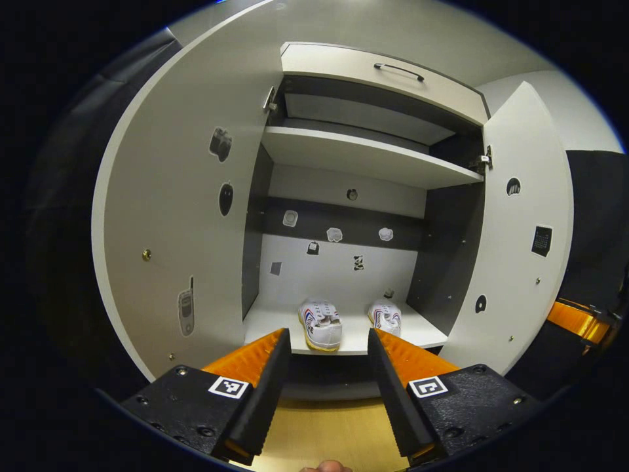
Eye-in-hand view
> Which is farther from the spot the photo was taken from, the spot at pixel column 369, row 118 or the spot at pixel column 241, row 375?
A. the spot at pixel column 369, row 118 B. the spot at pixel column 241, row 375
A
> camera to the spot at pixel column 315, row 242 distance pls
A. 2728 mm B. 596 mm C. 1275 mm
B
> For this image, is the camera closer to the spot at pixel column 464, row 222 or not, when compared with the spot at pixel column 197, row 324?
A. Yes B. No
B
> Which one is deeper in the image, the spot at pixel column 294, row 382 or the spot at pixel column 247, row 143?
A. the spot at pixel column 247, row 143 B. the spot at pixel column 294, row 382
B
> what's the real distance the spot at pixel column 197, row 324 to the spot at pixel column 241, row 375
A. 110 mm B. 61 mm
A
